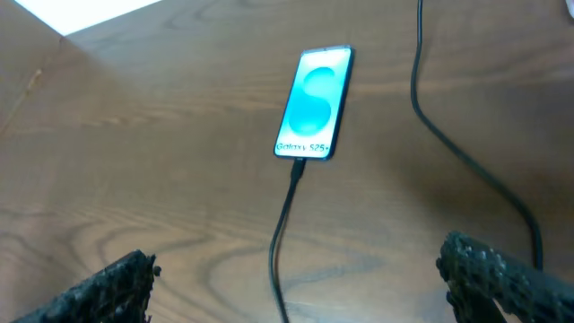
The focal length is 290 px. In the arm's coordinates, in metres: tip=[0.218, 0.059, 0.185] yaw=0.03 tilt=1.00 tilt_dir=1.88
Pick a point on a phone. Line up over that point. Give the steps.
Phone: pixel (314, 108)
Where the gripper would land: (373, 304)
Gap right in the image ≈ -0.038 m
Gap up in the image ≈ 0.212 m
Image right, in the arm's axes = (cos(yaw), sin(yaw)) = (cos(0.03), sin(0.03)) = (1.000, 0.030)
Image up, in the arm's axes = (-sin(yaw), cos(yaw)) = (-0.030, 1.000)
Move = gap right · image right + gap up · image up = -0.038 · (1.000, 0.030) + 0.212 · (-0.030, 1.000) = (-0.044, 0.211) m
Target = tip + move = (0.218, 0.059) + (-0.044, 0.211) = (0.174, 0.270) m
Distance to move = √((-0.044)² + 0.211²) = 0.216 m
Lined up to begin with (within 0.02 m)? 0.216 ≥ 0.02, so no
